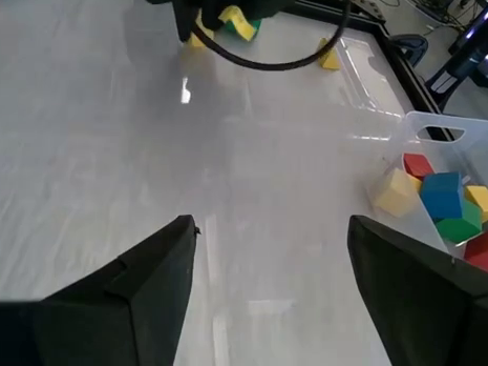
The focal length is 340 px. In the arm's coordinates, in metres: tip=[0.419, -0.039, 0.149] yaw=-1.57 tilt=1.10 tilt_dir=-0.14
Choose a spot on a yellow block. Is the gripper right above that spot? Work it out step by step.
Yellow block: pixel (478, 192)
Where the gripper would land: (187, 356)
Offset right in the picture ≈ 0.272 m
Offset up in the picture ≈ 0.158 m
Picture right, in the arm's axes = (cos(yaw), sin(yaw)) = (cos(-1.57), sin(-1.57)) = (0.001, -1.000)
Picture up, in the arm's axes = (-sin(yaw), cos(yaw)) = (1.000, 0.001)
Move = offset right · picture right + offset up · picture up = 0.272 · (0.001, -1.000) + 0.158 · (1.000, 0.001) = (0.158, -0.272) m
Target = tip + move = (0.419, -0.039) + (0.158, -0.272) = (0.577, -0.311) m
Length of the move = √(0.158² + (-0.272)²) = 0.315 m
Lined up (within 0.02 m)? 0.315 ≥ 0.02, so no
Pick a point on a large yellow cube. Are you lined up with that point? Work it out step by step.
Large yellow cube: pixel (396, 197)
Where the gripper would land: (187, 356)
Offset right in the picture ≈ 0.175 m
Offset up in the picture ≈ 0.139 m
Picture right, in the arm's axes = (cos(yaw), sin(yaw)) = (cos(-1.57), sin(-1.57)) = (0.001, -1.000)
Picture up, in the arm's axes = (-sin(yaw), cos(yaw)) = (1.000, 0.001)
Move = offset right · picture right + offset up · picture up = 0.175 · (0.001, -1.000) + 0.139 · (1.000, 0.001) = (0.139, -0.175) m
Target = tip + move = (0.419, -0.039) + (0.139, -0.175) = (0.558, -0.214) m
Length of the move = √(0.139² + (-0.175)²) = 0.223 m
Lined up (within 0.02 m)? 0.223 ≥ 0.02, so no
